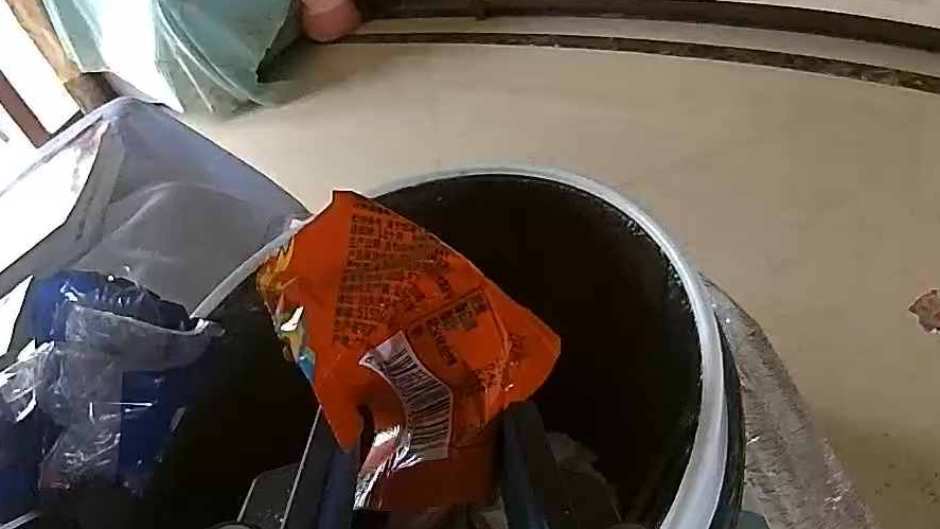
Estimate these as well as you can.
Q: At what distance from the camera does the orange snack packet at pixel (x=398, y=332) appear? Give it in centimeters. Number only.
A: 11.2
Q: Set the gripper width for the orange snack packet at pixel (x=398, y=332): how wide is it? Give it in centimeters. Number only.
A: 5.2
